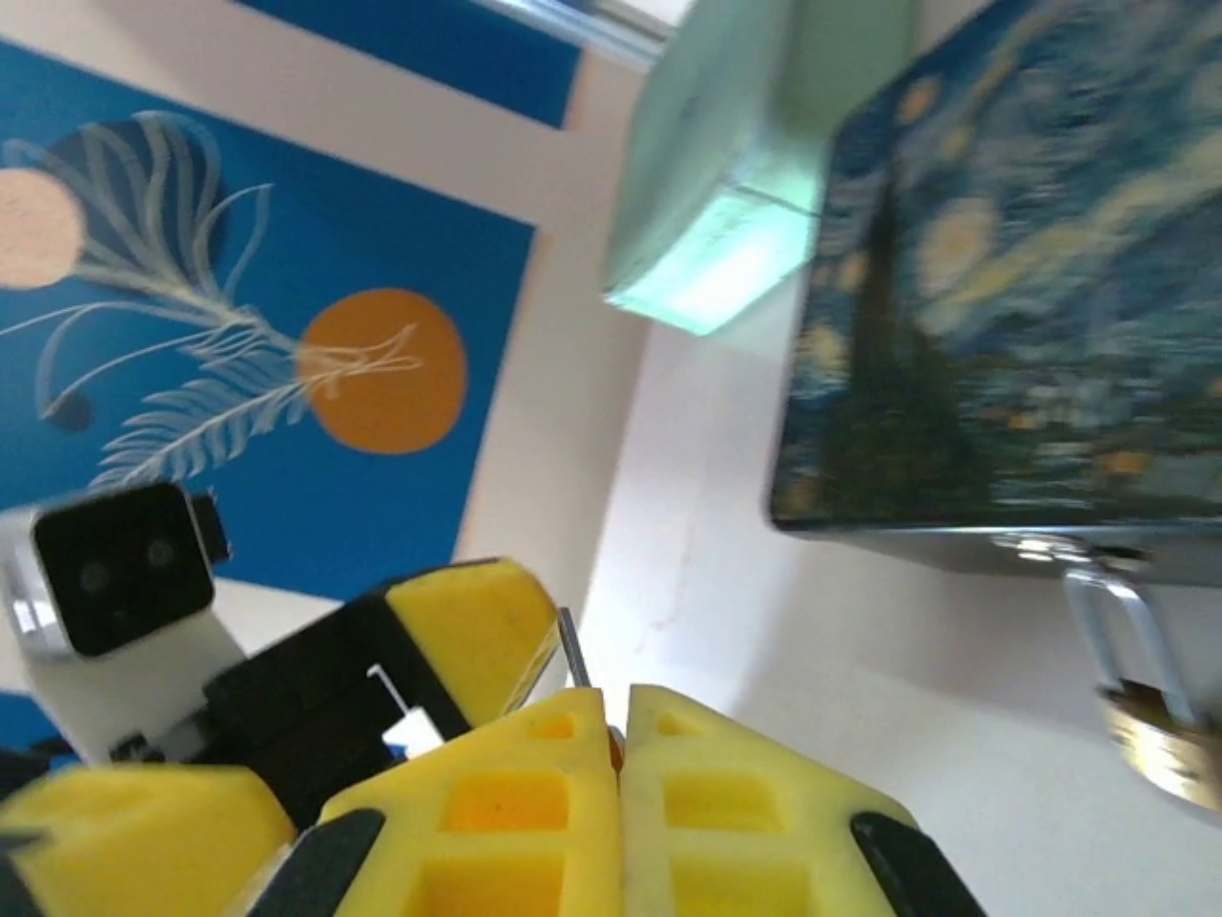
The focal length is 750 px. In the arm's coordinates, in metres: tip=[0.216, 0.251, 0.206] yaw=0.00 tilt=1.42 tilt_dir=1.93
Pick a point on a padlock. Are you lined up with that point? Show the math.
Padlock: pixel (1165, 736)
Going straight down, the gripper lands: right of the image
Gap right in the image ≈ -0.037 m
Gap up in the image ≈ 0.038 m
Image right, in the arm's axes = (cos(yaw), sin(yaw)) = (cos(0.00), sin(0.00)) = (1.000, 0.000)
Image up, in the arm's axes = (-sin(yaw), cos(yaw)) = (0.000, 1.000)
Move = gap right × image right + gap up × image up = -0.037 × (1.000, 0.000) + 0.038 × (0.000, 1.000) = (-0.037, 0.038) m
New position = tip + move = (0.216, 0.251) + (-0.037, 0.038) = (0.179, 0.289) m
Length of the move = √((-0.037)² + 0.038²) = 0.053 m
Lined up (within 0.02 m)? 0.053 ≥ 0.02, so no
